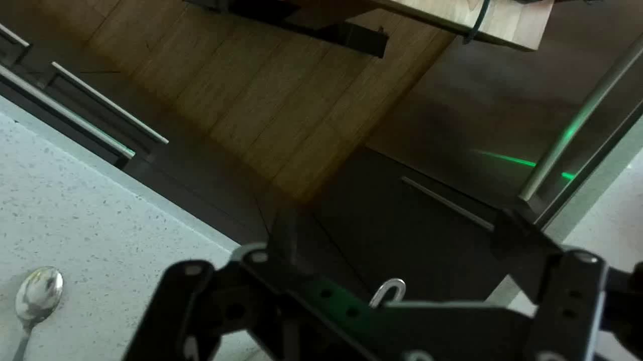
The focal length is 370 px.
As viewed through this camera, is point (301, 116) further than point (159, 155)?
Yes

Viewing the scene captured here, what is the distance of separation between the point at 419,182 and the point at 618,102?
45.3cm

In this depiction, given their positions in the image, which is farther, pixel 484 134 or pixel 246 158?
pixel 246 158

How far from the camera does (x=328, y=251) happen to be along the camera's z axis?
0.976m

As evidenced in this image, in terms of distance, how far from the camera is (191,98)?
1.178m

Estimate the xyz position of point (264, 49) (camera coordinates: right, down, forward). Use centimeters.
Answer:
(-19.5, -43.5, 120.7)

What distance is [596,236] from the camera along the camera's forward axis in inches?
21.72

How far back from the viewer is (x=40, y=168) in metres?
0.314

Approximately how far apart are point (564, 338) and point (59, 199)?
0.376m

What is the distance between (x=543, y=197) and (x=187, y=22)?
1077mm

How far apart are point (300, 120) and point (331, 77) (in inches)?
7.18

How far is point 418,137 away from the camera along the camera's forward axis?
1.120 m

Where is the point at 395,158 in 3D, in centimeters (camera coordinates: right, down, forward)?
(22.1, -7.3, 114.0)

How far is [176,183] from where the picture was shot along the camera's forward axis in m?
0.504

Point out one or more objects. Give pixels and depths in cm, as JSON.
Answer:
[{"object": "counter", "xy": [100, 210], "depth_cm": 33.6}]

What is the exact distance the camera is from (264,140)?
4.170 ft

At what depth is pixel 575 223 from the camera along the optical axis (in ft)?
1.768

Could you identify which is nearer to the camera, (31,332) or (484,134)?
(31,332)
